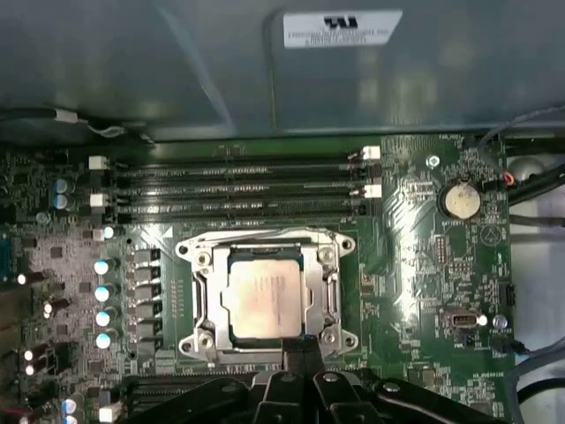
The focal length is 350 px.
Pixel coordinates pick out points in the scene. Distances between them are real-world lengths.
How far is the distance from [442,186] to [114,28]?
0.590ft

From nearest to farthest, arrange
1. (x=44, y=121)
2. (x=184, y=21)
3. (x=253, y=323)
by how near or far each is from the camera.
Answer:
1. (x=184, y=21)
2. (x=44, y=121)
3. (x=253, y=323)

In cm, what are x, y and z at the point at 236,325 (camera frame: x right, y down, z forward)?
(-2.5, 6.1, 19.4)

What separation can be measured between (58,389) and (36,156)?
0.136 meters

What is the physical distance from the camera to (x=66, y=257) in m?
0.202

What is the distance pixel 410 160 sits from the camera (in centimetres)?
20.3

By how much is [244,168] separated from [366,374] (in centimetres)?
13.6

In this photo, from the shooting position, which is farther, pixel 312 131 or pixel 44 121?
pixel 312 131

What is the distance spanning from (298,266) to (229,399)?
10.1 cm

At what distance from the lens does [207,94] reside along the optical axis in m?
0.142

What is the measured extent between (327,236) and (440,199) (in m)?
0.069

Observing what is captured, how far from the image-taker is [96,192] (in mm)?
187

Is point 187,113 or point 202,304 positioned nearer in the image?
point 187,113

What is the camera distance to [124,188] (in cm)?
19.9

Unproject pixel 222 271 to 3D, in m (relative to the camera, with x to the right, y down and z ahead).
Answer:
(-0.033, 0.031, 0.195)

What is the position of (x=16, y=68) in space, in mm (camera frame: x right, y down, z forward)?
(-88, -49, 116)

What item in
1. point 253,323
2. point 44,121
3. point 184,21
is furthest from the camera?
point 253,323

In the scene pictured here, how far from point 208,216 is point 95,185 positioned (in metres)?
0.062

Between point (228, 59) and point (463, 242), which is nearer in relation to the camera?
point (228, 59)

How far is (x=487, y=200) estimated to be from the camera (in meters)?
0.203

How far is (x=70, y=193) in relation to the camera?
20.1 centimetres

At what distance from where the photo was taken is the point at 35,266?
20.2cm

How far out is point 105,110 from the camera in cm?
16.1
